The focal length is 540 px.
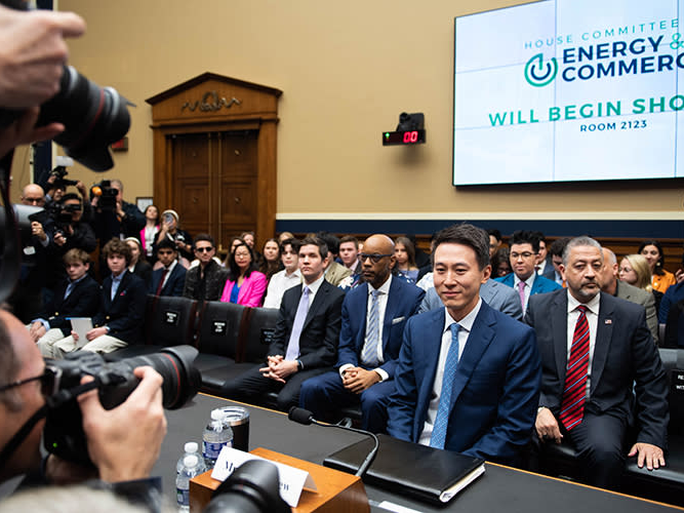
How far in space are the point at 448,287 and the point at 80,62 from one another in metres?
9.14

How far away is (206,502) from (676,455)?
1.96m

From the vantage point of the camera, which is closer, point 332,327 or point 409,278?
point 332,327

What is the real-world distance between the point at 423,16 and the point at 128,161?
5.01m

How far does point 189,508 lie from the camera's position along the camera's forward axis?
4.33 ft

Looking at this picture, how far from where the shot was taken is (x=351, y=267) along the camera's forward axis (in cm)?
525

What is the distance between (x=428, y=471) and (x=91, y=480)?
905 millimetres

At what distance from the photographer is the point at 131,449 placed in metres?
0.75

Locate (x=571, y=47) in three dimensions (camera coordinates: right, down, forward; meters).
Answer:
(2.40, -2.18, 5.56)

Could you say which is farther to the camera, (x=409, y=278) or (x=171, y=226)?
(x=171, y=226)

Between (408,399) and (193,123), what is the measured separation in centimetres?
674

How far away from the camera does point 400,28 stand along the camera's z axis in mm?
6619

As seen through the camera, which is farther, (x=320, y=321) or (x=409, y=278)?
(x=409, y=278)

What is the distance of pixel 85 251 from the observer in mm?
4843

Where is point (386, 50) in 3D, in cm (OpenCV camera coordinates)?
(55, -257, 673)

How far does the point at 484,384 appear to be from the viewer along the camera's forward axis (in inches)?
79.8

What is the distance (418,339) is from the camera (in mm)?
2236

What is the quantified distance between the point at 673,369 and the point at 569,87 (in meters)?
3.93

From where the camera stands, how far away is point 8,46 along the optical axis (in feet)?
1.81

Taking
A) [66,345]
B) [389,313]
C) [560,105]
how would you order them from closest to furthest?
[389,313] < [66,345] < [560,105]

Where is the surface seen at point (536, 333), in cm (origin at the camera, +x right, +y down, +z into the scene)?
(95, 38, 259)

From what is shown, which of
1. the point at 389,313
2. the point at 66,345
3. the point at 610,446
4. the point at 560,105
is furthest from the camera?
the point at 560,105

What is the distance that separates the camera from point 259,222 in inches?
299
